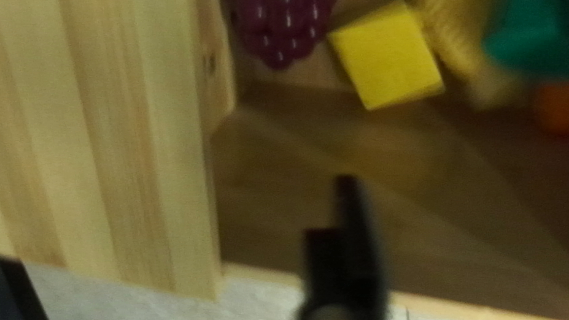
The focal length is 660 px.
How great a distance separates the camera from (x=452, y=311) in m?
0.20

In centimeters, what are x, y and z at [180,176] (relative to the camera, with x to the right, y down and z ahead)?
(-3.1, 0.5, 19.6)

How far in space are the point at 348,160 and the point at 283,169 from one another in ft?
0.09

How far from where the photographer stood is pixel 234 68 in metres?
0.32

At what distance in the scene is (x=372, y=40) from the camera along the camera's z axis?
27.6 centimetres

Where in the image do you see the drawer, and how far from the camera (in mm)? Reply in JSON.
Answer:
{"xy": [292, 166], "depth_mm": 273}

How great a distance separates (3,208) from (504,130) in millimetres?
204

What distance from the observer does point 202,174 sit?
0.19 meters

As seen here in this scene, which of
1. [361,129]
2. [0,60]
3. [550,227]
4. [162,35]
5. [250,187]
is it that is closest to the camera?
[162,35]

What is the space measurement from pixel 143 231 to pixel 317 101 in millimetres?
133

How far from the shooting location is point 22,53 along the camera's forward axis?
0.618 ft

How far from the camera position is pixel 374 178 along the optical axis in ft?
0.86

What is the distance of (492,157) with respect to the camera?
270mm

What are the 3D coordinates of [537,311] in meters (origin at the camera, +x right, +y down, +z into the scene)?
(0.076, 0.046, 0.197)

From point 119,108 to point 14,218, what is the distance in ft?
0.23

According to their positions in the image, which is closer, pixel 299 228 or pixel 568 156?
pixel 299 228

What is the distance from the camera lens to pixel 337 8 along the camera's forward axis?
0.30 meters

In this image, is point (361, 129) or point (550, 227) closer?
point (550, 227)
